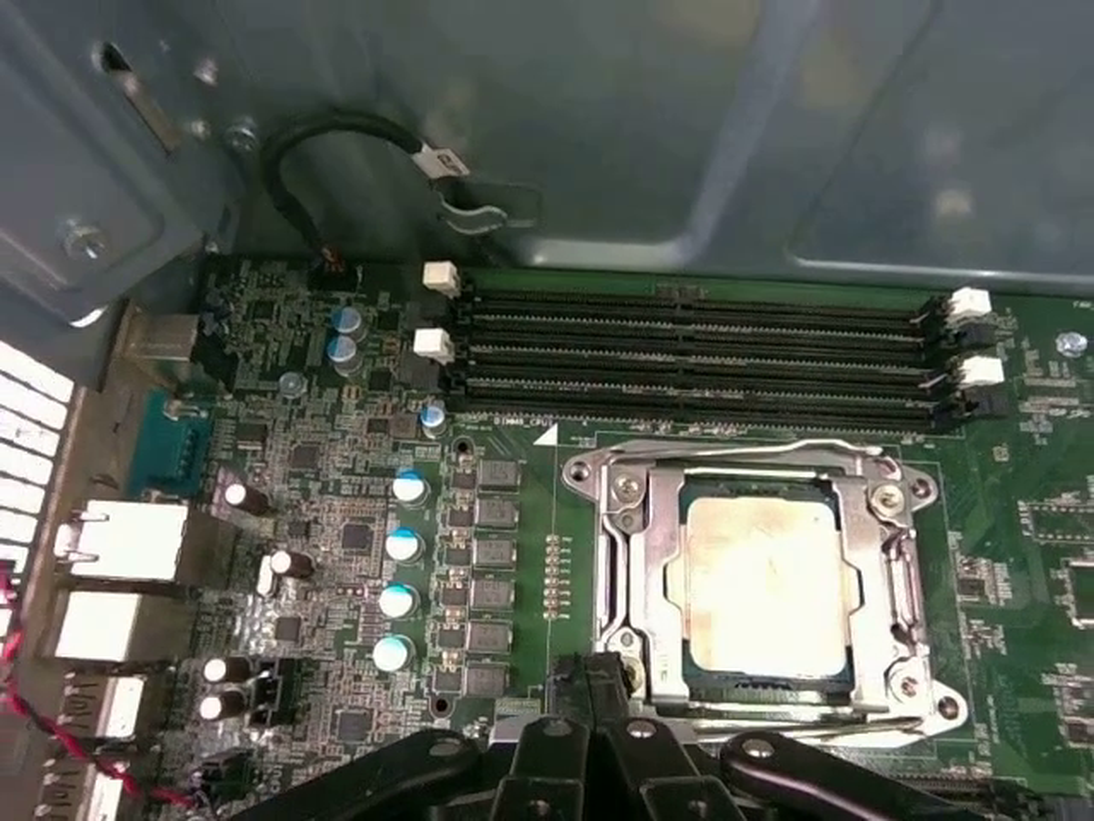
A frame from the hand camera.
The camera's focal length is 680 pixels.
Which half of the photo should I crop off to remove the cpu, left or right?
right
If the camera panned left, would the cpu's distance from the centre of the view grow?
yes
